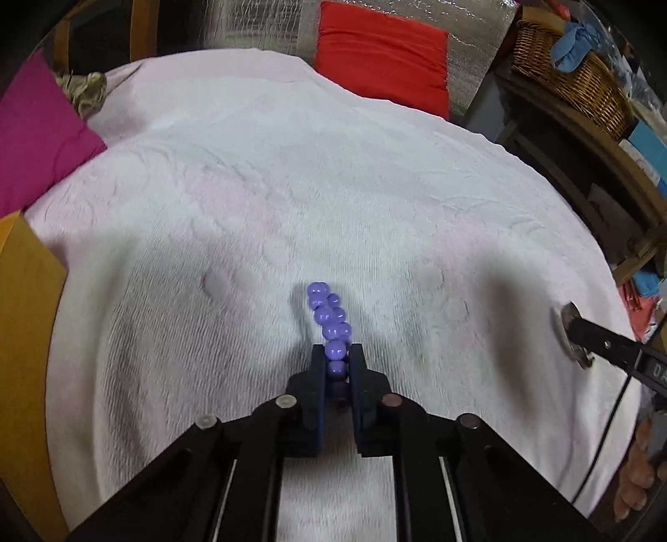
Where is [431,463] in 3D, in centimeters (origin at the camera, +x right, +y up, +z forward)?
(2.6, -4.6, 5.1)

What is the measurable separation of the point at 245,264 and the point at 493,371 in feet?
0.534

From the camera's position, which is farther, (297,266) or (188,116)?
(188,116)

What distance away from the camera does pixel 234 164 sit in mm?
183

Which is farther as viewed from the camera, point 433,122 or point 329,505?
point 433,122

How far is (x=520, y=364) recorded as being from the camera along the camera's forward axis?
0.135 metres

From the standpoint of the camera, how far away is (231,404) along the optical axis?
9.8 cm

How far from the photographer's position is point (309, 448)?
0.067 meters

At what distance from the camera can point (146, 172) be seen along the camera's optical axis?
0.162 meters

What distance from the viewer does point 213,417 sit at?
68 millimetres

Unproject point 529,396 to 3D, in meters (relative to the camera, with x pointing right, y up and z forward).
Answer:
(0.132, -0.074, 0.123)

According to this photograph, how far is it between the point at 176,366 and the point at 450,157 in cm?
35.9

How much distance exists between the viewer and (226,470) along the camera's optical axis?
0.060 meters

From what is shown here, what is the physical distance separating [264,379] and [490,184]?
33.7 centimetres

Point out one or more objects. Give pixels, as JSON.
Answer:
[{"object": "purple bead bracelet", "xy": [329, 317]}, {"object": "wicker basket", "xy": [571, 79]}, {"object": "orange box", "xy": [25, 313]}, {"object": "bangle", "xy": [569, 338]}, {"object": "magenta cushion", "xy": [38, 134]}, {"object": "red cushion", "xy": [384, 54]}]

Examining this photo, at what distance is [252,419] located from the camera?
69 mm

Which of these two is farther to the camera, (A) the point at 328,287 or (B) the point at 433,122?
(B) the point at 433,122

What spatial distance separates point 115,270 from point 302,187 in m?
0.143
